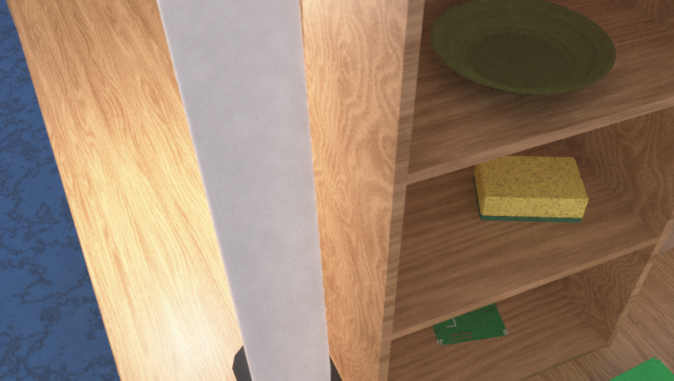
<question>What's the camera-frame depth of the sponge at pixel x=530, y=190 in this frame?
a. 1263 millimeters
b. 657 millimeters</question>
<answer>b</answer>
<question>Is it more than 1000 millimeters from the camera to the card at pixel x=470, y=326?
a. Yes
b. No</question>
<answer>b</answer>
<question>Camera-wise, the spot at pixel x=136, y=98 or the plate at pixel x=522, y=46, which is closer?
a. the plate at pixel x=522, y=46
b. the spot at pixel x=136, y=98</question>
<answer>a</answer>
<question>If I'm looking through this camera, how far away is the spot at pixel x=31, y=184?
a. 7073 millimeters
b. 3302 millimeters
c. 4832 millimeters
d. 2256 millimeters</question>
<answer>d</answer>
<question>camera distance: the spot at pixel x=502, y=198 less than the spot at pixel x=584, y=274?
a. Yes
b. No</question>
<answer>a</answer>
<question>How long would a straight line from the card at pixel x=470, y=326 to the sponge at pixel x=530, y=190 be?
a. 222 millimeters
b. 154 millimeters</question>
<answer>a</answer>
